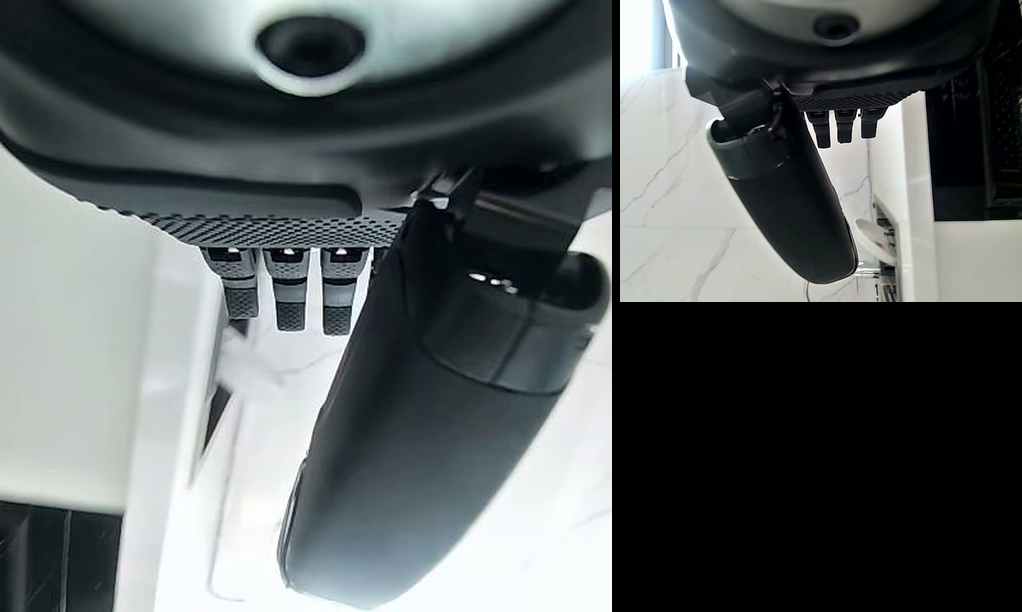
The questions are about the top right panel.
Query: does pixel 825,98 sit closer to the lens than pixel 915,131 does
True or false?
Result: True.
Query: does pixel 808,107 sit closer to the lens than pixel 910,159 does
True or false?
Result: True.
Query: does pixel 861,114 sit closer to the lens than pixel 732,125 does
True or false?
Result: False.
